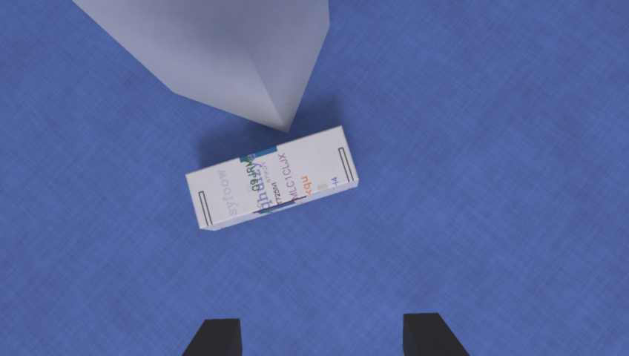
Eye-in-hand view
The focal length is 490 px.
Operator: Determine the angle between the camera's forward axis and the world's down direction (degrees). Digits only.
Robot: 9
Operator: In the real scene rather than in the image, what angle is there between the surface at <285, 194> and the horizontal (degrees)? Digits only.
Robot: 0
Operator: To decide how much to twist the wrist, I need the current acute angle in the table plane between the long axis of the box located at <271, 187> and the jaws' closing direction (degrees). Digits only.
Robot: 15
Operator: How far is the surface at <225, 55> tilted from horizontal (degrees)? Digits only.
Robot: 90
